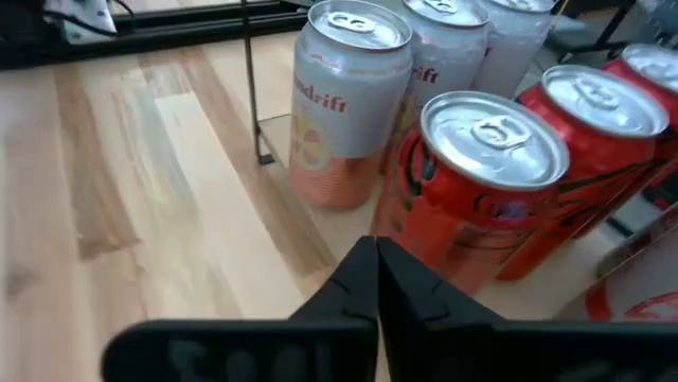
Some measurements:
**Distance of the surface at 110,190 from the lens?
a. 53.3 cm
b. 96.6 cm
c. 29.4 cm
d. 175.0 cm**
c.

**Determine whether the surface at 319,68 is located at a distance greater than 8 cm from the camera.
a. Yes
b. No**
a.

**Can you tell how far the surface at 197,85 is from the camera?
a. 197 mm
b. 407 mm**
b.

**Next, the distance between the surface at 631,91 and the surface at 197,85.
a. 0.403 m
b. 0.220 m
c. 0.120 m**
a.

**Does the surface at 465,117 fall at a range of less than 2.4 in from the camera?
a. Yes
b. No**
b.

